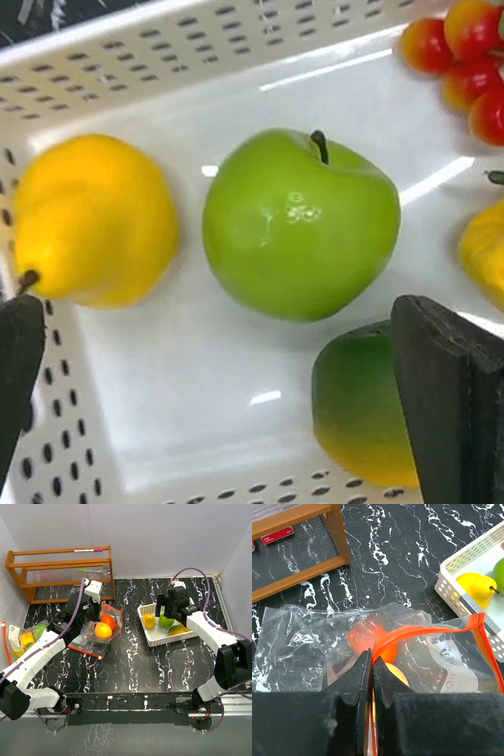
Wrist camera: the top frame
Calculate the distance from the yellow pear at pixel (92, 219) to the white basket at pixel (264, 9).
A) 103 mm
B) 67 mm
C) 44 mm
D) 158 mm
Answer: A)
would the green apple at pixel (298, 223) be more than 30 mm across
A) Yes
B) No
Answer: A)
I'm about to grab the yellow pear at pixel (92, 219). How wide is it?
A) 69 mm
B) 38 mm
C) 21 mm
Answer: A)
